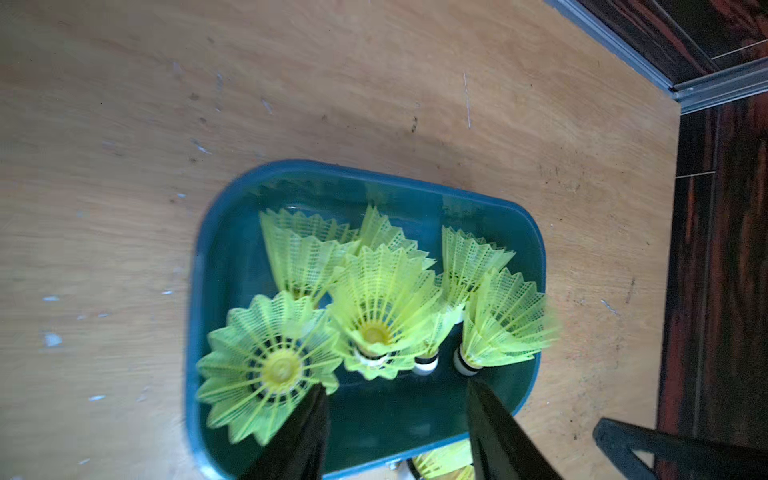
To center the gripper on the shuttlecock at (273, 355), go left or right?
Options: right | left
left
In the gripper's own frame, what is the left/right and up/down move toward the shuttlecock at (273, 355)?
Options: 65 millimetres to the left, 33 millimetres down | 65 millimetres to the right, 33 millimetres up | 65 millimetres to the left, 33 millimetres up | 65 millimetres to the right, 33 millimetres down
65 millimetres to the left, 33 millimetres down
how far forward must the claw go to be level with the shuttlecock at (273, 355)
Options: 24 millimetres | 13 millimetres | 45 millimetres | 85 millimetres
45 millimetres
